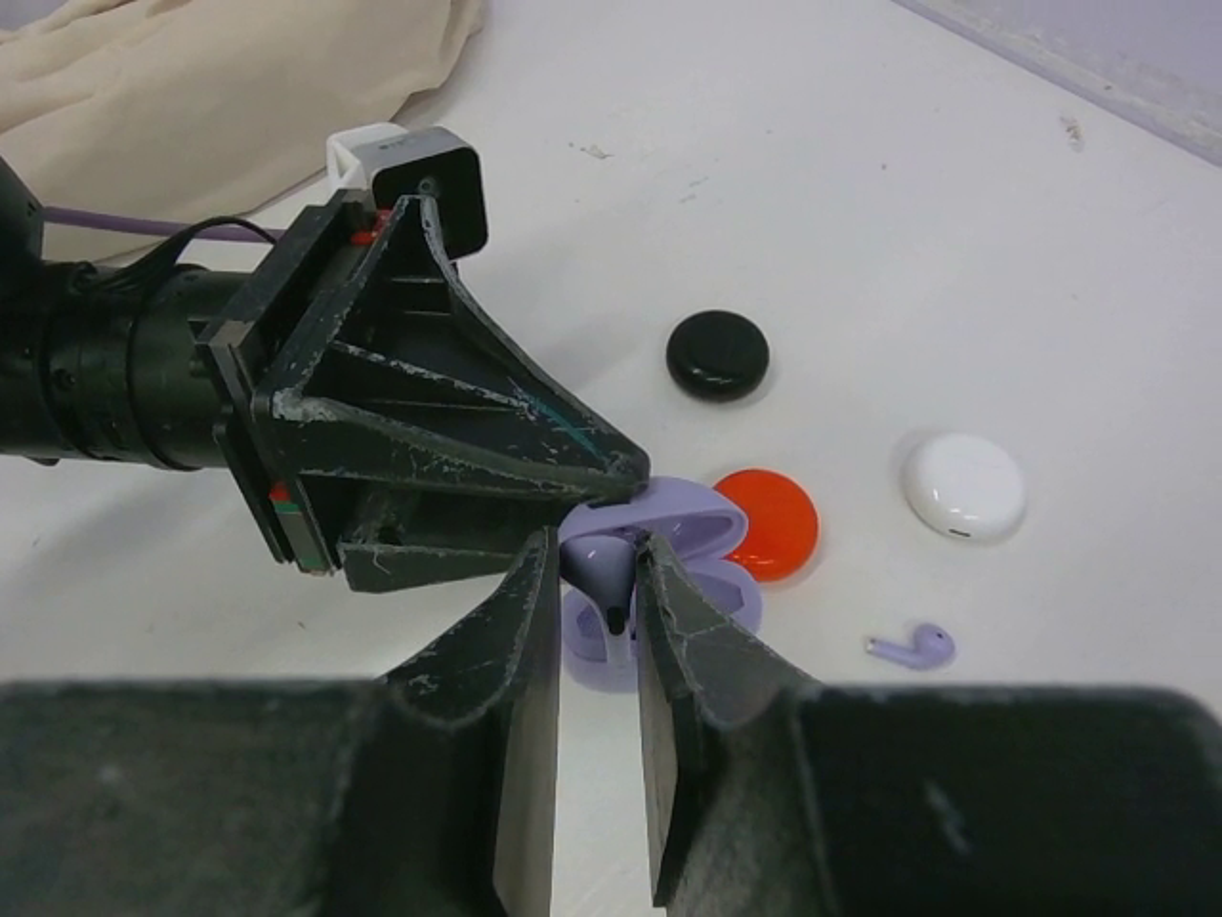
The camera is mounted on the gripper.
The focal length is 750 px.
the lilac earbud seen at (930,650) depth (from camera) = 28.7 cm
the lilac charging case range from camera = 16.6 cm
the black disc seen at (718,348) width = 4.7 cm
